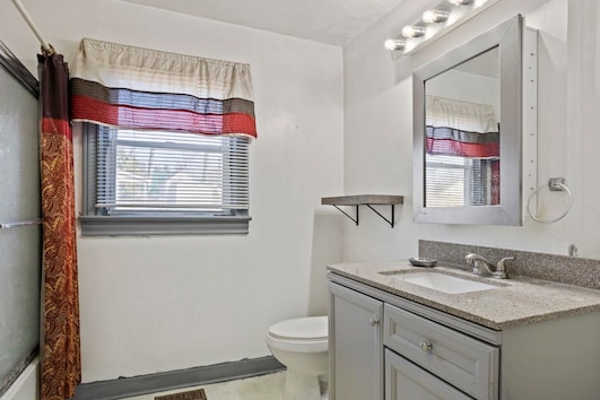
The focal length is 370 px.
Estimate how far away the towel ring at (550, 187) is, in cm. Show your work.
Edge pixels: (527, 201), (573, 200)
Real size: about 16.8 cm
Apparent size = sqrt((573 - 527)^2 + (201 - 200)^2) = 46 px
Depth = focal length * real size / apparent size = 370 * 16.8 / 46 = 135.1 cm
